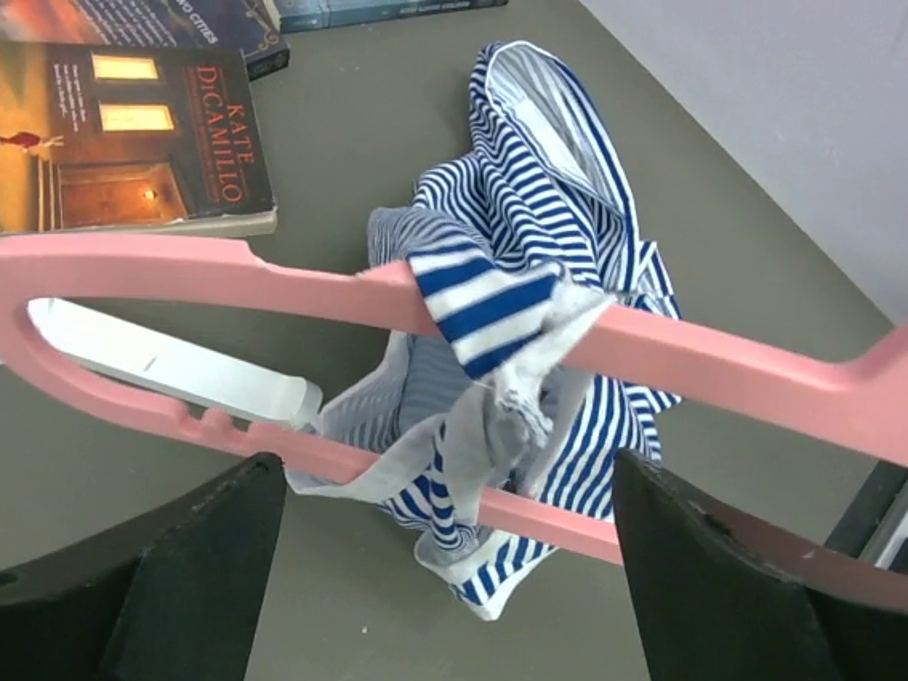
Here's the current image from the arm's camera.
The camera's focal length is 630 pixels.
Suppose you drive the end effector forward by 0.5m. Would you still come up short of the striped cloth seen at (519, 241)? nope
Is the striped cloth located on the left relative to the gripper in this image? nope
